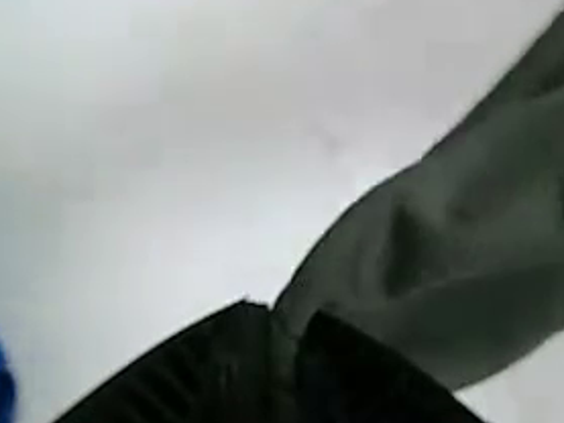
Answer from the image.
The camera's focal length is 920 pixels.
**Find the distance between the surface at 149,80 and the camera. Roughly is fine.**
0.35 metres

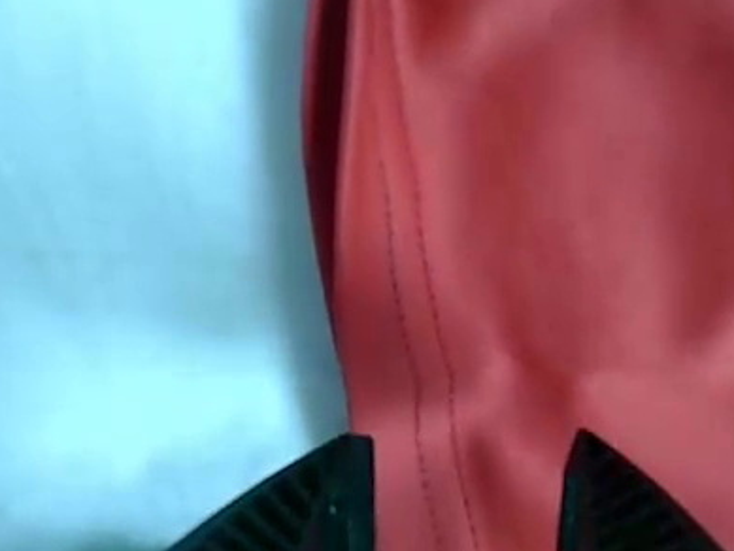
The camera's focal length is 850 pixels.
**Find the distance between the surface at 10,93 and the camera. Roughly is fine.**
0.13 metres

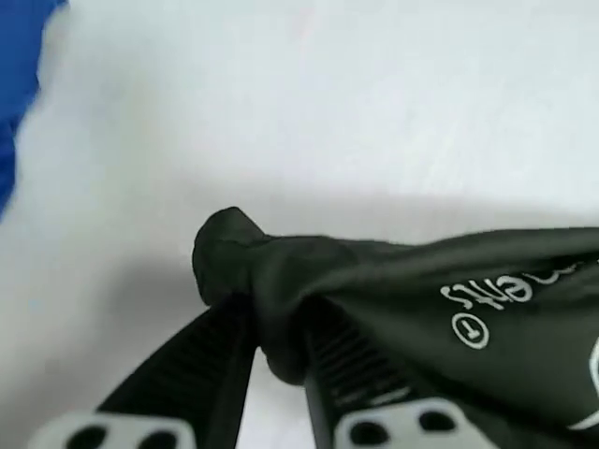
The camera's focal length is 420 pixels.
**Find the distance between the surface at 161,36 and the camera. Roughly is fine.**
0.22 metres

